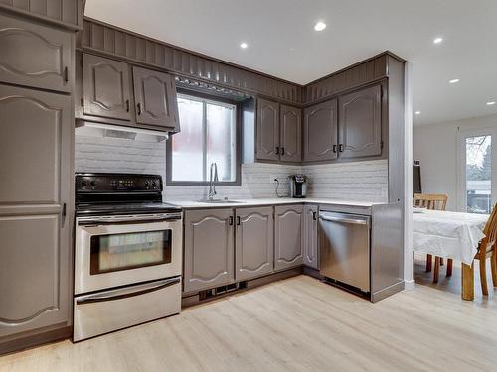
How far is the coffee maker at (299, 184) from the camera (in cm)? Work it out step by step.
Edge pixels: (298, 174), (298, 198)
Physical span ≈ 34.6 cm
Apparent span = 198 - 174 = 24 px
Focal length ≈ 280 px
Distance from the camera = focal length × physical span / apparent span = 280 × 34.6 / 24 = 403.7 cm
